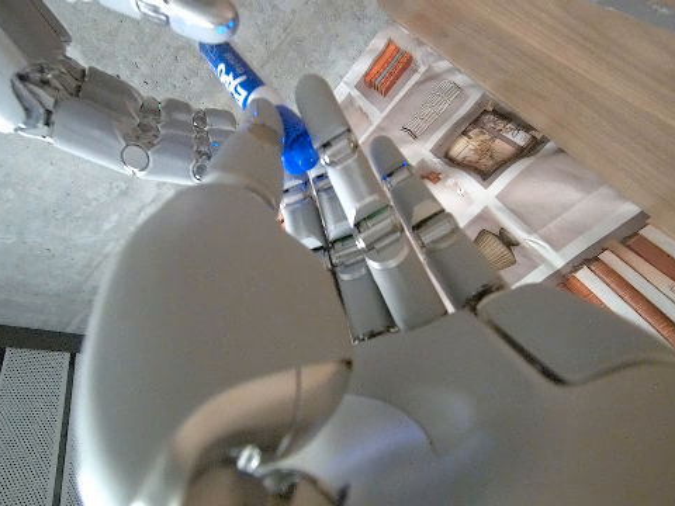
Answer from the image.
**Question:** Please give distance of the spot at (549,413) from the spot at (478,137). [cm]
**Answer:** 64.7 centimeters.

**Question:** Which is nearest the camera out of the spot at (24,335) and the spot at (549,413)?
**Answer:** The spot at (549,413).

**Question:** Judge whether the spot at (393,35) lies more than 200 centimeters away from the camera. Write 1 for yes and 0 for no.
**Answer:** 0

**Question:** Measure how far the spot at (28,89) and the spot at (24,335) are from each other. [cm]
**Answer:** 143.9 centimeters.

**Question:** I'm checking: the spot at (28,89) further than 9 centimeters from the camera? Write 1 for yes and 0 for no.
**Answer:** 1

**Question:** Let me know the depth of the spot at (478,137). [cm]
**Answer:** 60.8 centimeters.

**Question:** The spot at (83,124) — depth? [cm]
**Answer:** 15.2 centimeters.

